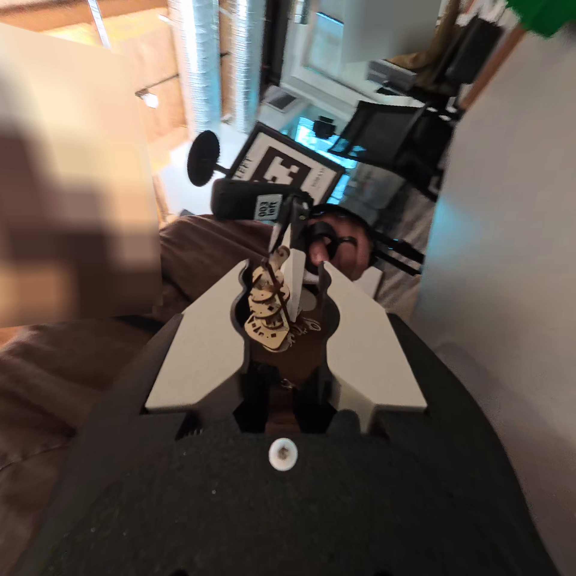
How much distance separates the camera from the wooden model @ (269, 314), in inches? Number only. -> 7.2
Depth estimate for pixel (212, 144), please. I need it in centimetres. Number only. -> 177.4
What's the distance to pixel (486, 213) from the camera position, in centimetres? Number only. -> 24.4
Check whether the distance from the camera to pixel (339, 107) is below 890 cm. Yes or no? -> yes
